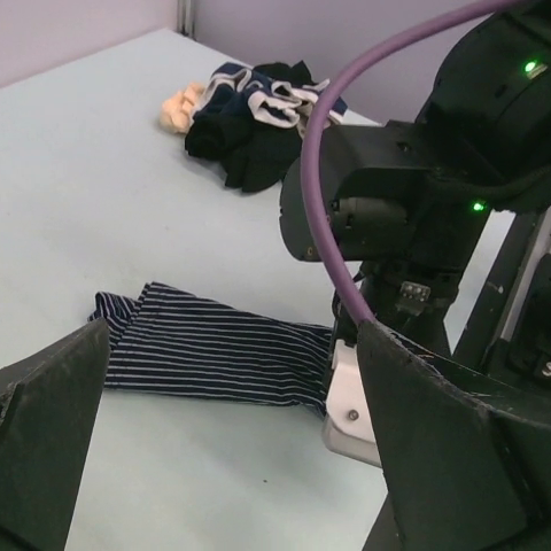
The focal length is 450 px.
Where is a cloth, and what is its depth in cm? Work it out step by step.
Location: (185, 344)
Edges: (203, 398), (214, 302)
Size in pixels = √((214 − 203)² + (398 − 302)²) = 97 px
Real size ≈ 9.0 cm
Depth = focal length × real size / size in pixels = 450 × 9.0 / 97 = 41.8 cm
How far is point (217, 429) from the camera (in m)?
0.366
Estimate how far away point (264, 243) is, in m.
0.511
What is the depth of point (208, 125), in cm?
55.3
